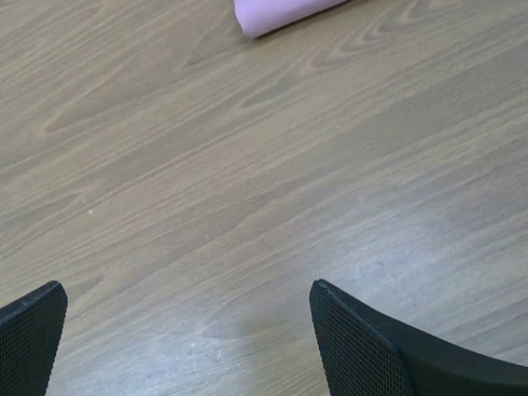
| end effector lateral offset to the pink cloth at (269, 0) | right by 5.6 centimeters |
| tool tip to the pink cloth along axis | 24.0 centimeters |
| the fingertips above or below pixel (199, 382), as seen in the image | above |
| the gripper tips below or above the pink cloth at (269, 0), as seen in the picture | below |
